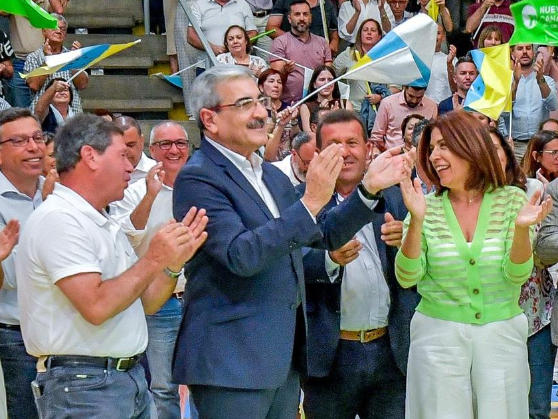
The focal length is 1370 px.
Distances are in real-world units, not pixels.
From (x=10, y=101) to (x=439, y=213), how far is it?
786 centimetres

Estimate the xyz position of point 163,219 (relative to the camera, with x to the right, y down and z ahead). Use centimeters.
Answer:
(-55, 5, 653)

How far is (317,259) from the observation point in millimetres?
5089

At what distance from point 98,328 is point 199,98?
0.87m

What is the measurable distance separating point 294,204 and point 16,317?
4.74 feet

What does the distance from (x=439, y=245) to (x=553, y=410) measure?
4.73m

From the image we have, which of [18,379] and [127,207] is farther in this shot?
[127,207]

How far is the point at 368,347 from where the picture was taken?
5386 mm

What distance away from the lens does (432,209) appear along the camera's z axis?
199 inches

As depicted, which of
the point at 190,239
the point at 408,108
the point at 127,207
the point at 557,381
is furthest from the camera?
the point at 408,108

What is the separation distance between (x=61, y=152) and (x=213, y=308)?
0.69 metres

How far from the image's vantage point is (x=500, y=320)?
493 cm

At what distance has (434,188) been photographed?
5.20m

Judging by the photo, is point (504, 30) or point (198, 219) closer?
point (198, 219)

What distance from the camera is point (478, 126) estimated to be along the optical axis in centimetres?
504

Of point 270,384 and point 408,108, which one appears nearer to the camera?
point 270,384

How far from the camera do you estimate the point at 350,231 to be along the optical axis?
183 inches

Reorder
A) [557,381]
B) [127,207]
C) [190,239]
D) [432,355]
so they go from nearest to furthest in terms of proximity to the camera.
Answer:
[190,239] → [432,355] → [127,207] → [557,381]

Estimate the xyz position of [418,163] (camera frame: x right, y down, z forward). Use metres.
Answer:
(0.53, -0.17, 5.19)

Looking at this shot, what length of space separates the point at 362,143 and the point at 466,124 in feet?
1.27

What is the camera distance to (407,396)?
5009 millimetres

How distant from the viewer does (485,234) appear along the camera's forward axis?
4967 mm

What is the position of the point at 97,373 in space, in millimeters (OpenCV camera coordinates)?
(-555, 502, 4194)
